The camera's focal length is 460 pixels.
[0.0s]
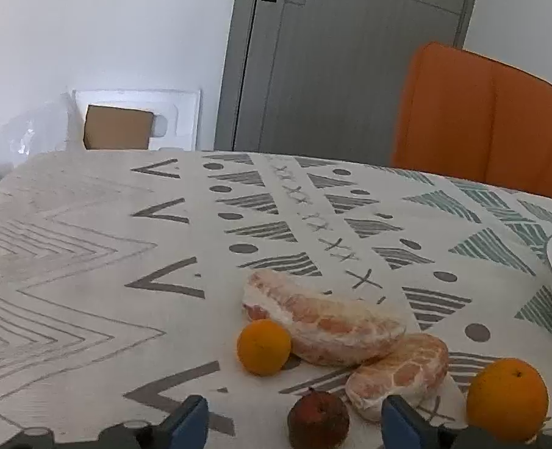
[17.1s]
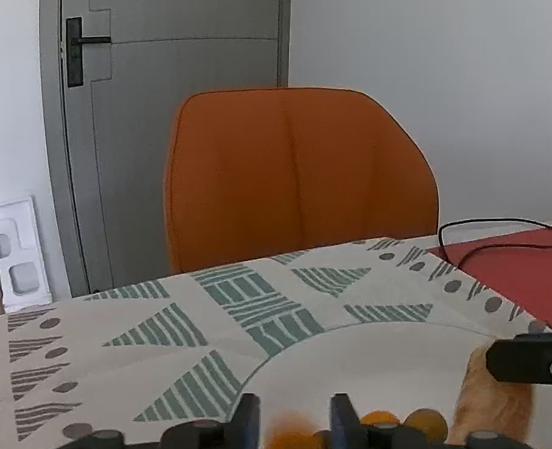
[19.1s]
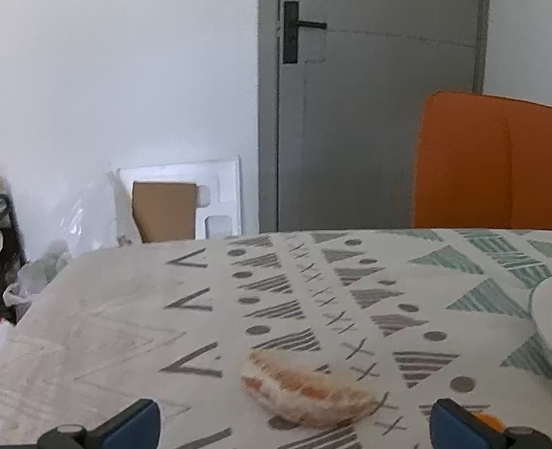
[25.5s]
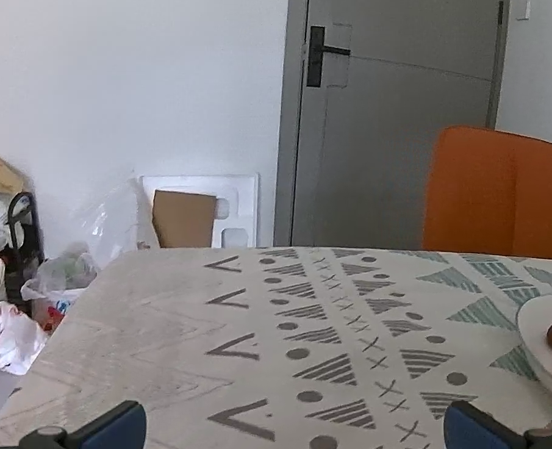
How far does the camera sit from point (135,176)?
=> approx. 170 centimetres
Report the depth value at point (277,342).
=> approx. 37 centimetres
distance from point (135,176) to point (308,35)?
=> approx. 83 centimetres
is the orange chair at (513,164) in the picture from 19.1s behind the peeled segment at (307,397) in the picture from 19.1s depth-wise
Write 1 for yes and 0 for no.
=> 1
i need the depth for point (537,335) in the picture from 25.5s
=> approx. 36 centimetres
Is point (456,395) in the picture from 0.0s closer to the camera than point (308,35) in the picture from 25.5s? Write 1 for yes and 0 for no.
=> 1
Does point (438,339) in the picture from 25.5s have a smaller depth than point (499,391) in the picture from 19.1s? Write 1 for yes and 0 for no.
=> 0
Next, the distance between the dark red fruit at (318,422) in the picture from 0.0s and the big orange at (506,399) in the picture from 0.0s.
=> approx. 8 centimetres
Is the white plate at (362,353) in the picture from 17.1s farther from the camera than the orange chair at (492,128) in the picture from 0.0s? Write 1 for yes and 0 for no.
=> 0
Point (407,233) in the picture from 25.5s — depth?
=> approx. 182 centimetres
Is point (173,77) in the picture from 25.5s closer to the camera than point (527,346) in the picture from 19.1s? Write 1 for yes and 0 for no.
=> 0
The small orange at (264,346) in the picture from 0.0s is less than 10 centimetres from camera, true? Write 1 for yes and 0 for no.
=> 0
